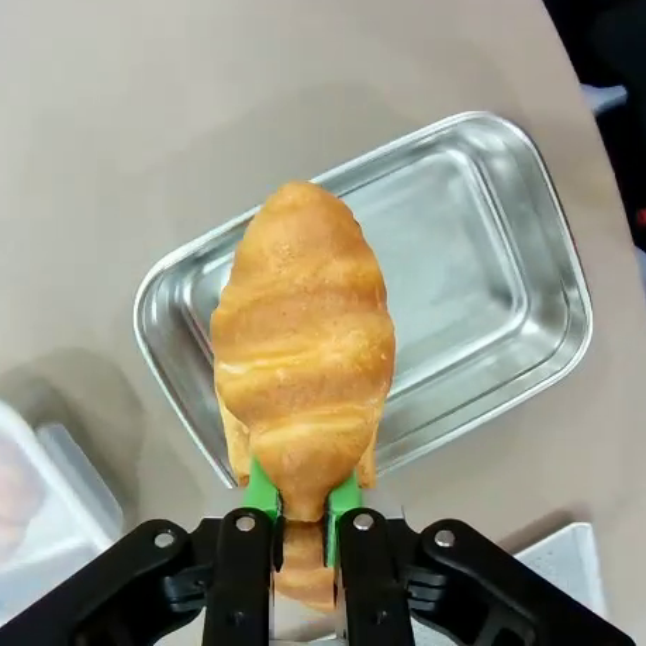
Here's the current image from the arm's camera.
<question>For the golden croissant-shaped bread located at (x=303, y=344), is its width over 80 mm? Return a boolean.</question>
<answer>False</answer>
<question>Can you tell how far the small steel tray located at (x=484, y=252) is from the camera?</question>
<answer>247 mm.</answer>
